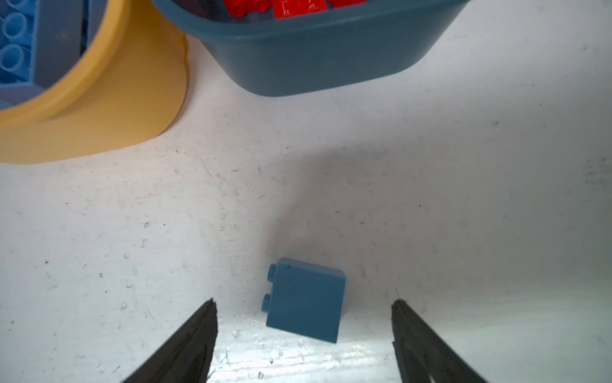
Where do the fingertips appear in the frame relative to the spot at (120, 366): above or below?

Above

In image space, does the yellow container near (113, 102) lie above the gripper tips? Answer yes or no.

Yes

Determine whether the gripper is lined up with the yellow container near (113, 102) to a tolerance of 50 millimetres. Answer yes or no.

No

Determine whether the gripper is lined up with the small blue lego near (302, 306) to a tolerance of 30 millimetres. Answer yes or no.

Yes

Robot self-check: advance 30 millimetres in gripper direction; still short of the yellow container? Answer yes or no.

Yes

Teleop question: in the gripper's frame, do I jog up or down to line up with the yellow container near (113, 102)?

Up

